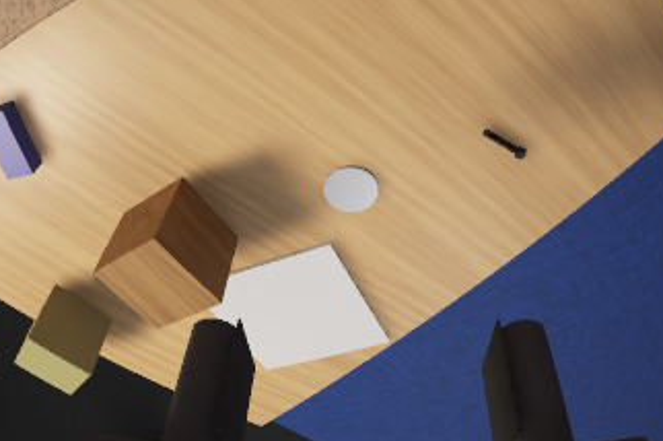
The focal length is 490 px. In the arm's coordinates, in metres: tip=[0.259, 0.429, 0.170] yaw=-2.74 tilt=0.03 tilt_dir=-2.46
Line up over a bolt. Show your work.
Bolt: at (507, 145)
Where the gripper would land: (363, 160)
Gap right in the picture ≈ 0.054 m
Gap up in the picture ≈ 0.009 m
Picture right, in the arm's axes = (cos(yaw), sin(yaw)) = (cos(-2.74), sin(-2.74)) = (-0.920, -0.391)
Picture up, in the arm's axes = (-sin(yaw), cos(yaw)) = (0.391, -0.920)
Move = gap right × picture right + gap up × picture up = 0.054 × (-0.920, -0.391) + 0.009 × (0.391, -0.920) = (-0.046, -0.029) m
Goal = tip + move = (0.259, 0.429) + (-0.046, -0.029) = (0.213, 0.400) m
Length of the move = √((-0.046)² + (-0.029)²) = 0.054 m
Lined up to begin with (within 0.02 m)? 0.054 ≥ 0.02, so no
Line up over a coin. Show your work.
Coin: at (351, 188)
Where the gripper would land: (363, 160)
Gap right in the picture ≈ -0.005 m
Gap up in the picture ≈ -0.012 m
Picture right, in the arm's axes = (cos(yaw), sin(yaw)) = (cos(-2.74), sin(-2.74)) = (-0.920, -0.391)
Picture up, in the arm's axes = (-sin(yaw), cos(yaw)) = (0.391, -0.920)
Move = gap right × picture right + gap up × picture up = -0.005 × (-0.920, -0.391) + (-0.012) × (0.391, -0.920) = (0.000, 0.013) m
Goal = tip + move = (0.259, 0.429) + (0.000, 0.013) = (0.259, 0.442) m
Length of the move = √(0.000² + 0.013²) = 0.013 m
Lined up to begin with (within 0.02 m)? 0.013 < 0.02, so yes
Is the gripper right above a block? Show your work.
Block: at (9, 141)
Where the gripper would land: (363, 160)
Gap right in the picture ≈ -0.147 m
Gap up in the picture ≈ 0.022 m
Picture right, in the arm's axes = (cos(yaw), sin(yaw)) = (cos(-2.74), sin(-2.74)) = (-0.920, -0.391)
Picture up, in the arm's axes = (-sin(yaw), cos(yaw)) = (0.391, -0.920)
Move = gap right × picture right + gap up × picture up = -0.147 × (-0.920, -0.391) + 0.022 × (0.391, -0.920) = (0.144, 0.037) m
Goal = tip + move = (0.259, 0.429) + (0.144, 0.037) = (0.403, 0.466) m
Length of the move = √(0.144² + 0.037²) = 0.149 m
Lined up (within 0.02 m)? 0.149 ≥ 0.02, so no
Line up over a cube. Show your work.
Cube: at (169, 256)
Where the gripper would land: (363, 160)
Gap right in the picture ≈ -0.070 m
Gap up in the picture ≈ -0.014 m
Picture right, in the arm's axes = (cos(yaw), sin(yaw)) = (cos(-2.74), sin(-2.74)) = (-0.920, -0.391)
Picture up, in the arm's axes = (-sin(yaw), cos(yaw)) = (0.391, -0.920)
Move = gap right × picture right + gap up × picture up = -0.070 × (-0.920, -0.391) + (-0.014) × (0.391, -0.920) = (0.059, 0.040) m
Goal = tip + move = (0.259, 0.429) + (0.059, 0.040) = (0.318, 0.469) m
Length of the move = √(0.059² + 0.040²) = 0.071 m
Lined up to begin with (within 0.02 m)? 0.071 ≥ 0.02, so no
